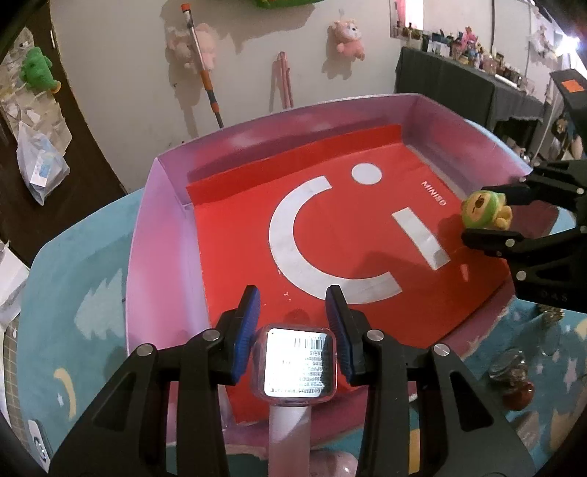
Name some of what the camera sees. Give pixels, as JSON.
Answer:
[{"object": "clear box", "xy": [299, 363]}]

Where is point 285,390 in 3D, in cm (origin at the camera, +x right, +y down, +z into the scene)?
(-0.2, 5.6, 6.7)

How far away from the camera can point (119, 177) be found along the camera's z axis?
3.347ft

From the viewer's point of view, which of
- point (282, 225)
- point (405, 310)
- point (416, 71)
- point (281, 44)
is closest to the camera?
point (405, 310)

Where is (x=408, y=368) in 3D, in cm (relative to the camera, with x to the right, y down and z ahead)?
(4.1, 4.6, 6.0)

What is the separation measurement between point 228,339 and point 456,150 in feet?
0.921

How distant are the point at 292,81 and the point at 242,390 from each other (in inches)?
49.13

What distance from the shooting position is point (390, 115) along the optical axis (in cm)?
22.7

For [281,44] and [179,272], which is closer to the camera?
[179,272]

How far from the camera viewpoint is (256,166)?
0.211 m

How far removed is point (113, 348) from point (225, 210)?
175 millimetres

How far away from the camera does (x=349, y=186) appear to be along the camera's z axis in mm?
214

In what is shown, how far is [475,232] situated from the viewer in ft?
0.411

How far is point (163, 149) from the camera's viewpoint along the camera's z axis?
1030 mm

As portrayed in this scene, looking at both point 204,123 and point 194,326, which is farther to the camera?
point 204,123

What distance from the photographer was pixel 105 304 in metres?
0.163

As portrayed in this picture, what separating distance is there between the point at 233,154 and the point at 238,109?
3.337ft

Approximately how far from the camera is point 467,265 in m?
0.145
